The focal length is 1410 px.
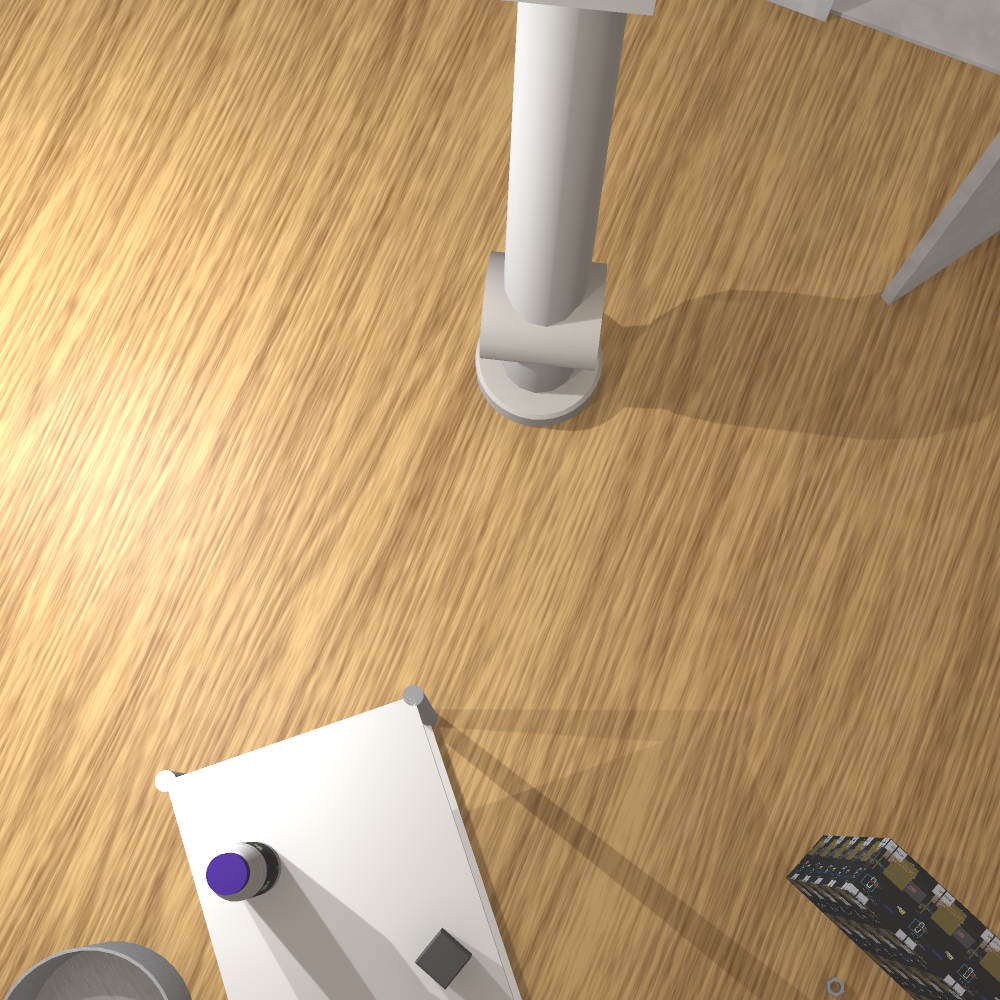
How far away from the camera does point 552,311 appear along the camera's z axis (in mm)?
1284

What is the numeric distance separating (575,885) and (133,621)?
20.74 inches

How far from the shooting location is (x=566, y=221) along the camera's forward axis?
1.168 metres

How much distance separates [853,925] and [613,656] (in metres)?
0.348

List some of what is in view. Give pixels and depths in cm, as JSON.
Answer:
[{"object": "cube", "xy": [443, 958], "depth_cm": 110.2}]

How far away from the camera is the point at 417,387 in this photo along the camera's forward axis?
59.63 inches

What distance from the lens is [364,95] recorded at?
62.65 inches

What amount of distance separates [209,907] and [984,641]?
822 mm

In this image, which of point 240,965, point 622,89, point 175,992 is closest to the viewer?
point 240,965

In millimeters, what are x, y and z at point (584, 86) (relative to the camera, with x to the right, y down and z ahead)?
(62, -303, 1028)

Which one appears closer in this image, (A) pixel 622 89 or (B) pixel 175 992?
(B) pixel 175 992

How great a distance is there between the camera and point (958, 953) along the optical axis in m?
1.144

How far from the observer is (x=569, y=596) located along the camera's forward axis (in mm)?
1464

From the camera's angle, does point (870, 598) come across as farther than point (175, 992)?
Yes

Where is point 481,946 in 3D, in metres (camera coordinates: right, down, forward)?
(-0.015, 0.360, 1.134)

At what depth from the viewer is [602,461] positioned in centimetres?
149.6

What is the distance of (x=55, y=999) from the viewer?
1372 millimetres

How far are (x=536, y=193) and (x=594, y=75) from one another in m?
0.139
